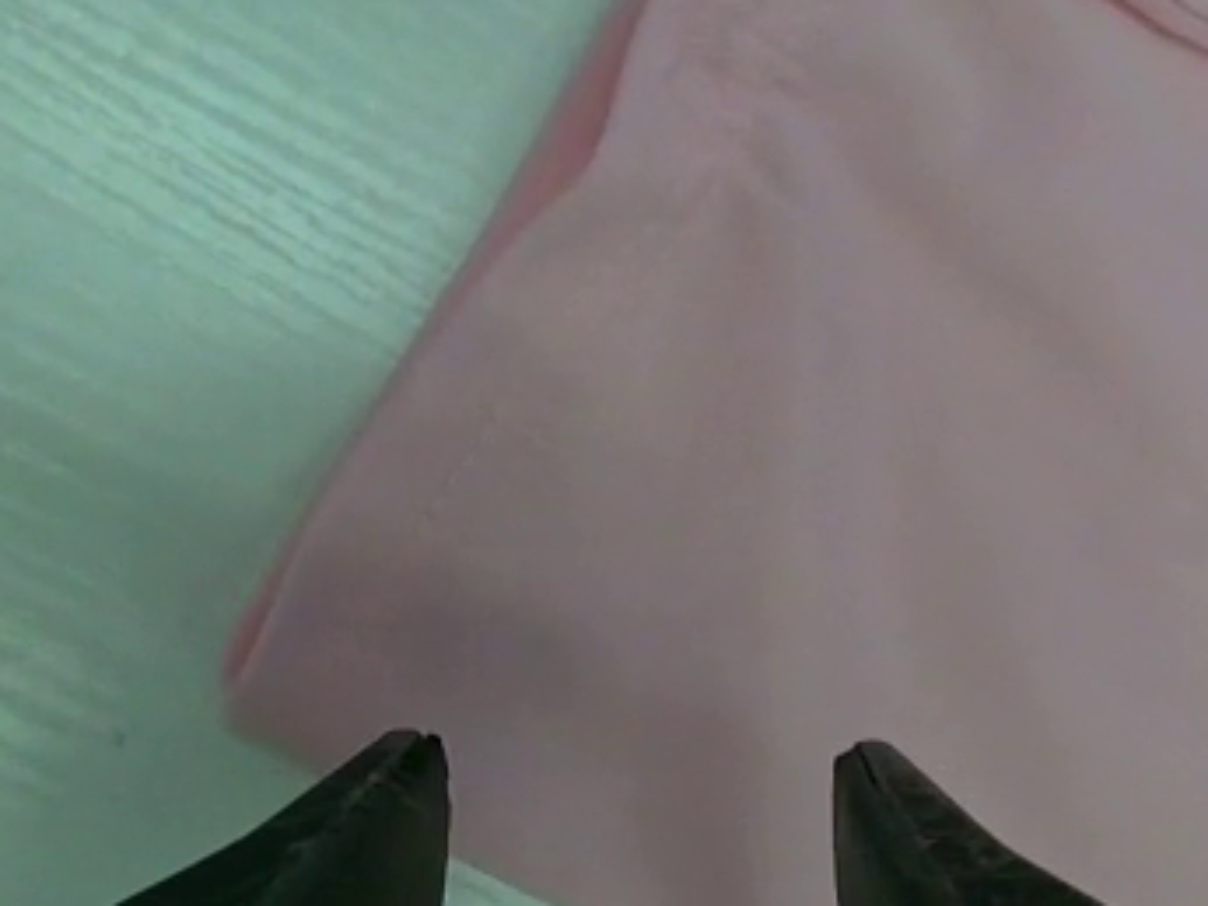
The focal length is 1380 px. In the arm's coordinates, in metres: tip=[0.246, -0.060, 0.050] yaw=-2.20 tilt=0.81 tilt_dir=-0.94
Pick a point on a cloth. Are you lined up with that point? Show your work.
Cloth: at (1125, 306)
Going straight down, the gripper lands at: (563, 704)
Offset right in the image ≈ 0.087 m
Offset up in the image ≈ 0.056 m
Image right, in the arm's axes = (cos(yaw), sin(yaw)) = (cos(-2.20), sin(-2.20)) = (-0.589, -0.808)
Image up, in the arm's axes = (-sin(yaw), cos(yaw)) = (0.808, -0.589)
Move = offset right * image right + offset up * image up = 0.087 * (-0.589, -0.808) + 0.056 * (0.808, -0.589) = (-0.006, -0.103) m
New position = tip + move = (0.246, -0.060) + (-0.006, -0.103) = (0.240, -0.163) m
Length of the move = sqrt((-0.006)^2 + (-0.103)^2) = 0.103 m
Lined up (within 0.02 m)? 0.103 >= 0.02, so no
